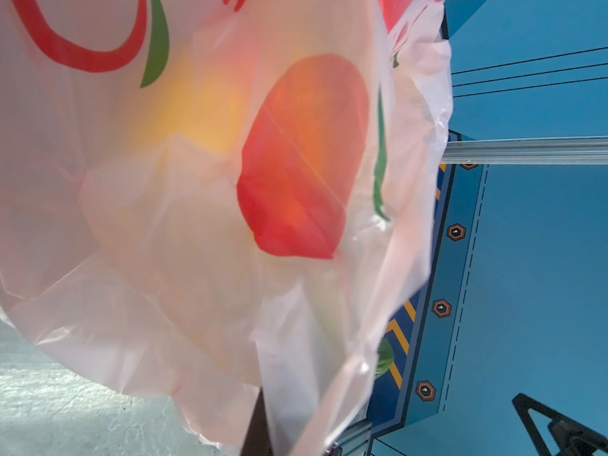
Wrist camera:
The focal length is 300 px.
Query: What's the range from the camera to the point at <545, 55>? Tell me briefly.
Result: Close to 55.8 centimetres.
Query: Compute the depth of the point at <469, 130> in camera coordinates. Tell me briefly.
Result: Estimated at 77.7 centimetres.
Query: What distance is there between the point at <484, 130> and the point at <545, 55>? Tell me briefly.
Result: Somewhere around 21.4 centimetres.
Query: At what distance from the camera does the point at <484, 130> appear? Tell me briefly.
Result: Close to 76.3 centimetres.
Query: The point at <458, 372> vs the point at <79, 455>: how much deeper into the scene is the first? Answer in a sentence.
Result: The point at <458, 372> is 56.4 centimetres farther back.
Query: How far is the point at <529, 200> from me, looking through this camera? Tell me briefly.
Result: Estimated at 79.6 centimetres.
